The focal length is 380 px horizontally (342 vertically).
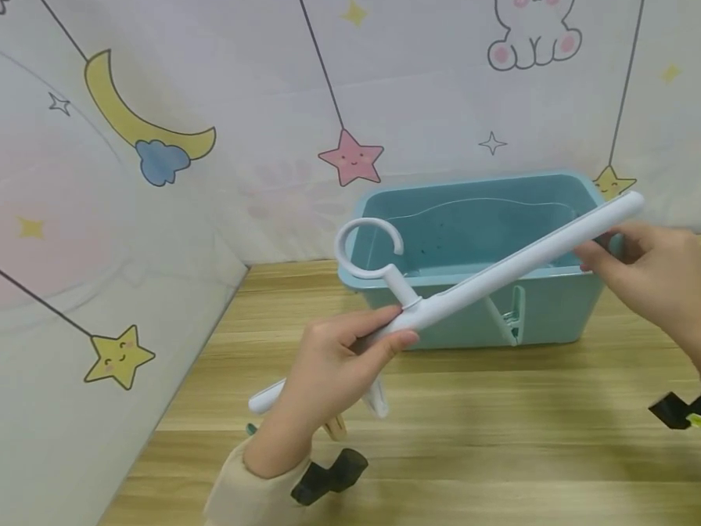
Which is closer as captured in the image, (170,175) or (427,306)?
(427,306)

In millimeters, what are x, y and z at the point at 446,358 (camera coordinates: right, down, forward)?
(128, 143, 497)

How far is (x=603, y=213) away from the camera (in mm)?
245

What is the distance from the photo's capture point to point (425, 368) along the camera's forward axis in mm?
500

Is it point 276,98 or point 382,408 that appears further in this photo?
point 276,98

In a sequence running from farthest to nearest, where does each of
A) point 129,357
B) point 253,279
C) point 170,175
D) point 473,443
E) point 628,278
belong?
point 253,279 → point 170,175 → point 129,357 → point 473,443 → point 628,278

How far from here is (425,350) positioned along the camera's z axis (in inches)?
20.11

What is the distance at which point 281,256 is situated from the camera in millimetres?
766

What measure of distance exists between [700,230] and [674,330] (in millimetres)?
489

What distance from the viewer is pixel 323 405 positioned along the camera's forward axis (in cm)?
27.9

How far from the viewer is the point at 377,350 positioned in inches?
11.48

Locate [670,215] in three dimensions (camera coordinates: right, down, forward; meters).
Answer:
(0.527, -0.089, 0.559)

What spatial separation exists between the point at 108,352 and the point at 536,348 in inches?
21.03

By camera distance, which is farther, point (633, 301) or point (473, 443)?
point (473, 443)

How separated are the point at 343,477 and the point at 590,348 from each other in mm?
347

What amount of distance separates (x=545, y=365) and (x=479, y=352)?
85 mm

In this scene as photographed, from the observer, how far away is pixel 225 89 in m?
0.574

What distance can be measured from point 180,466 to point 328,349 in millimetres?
351

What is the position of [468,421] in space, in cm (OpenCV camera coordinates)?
(13.6, 20.5, 42.7)

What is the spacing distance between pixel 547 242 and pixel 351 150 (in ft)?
1.365

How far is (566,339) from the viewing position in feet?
1.545

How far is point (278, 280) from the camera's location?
0.742 m

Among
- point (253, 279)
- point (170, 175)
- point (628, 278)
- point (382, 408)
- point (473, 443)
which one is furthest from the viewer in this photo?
point (253, 279)
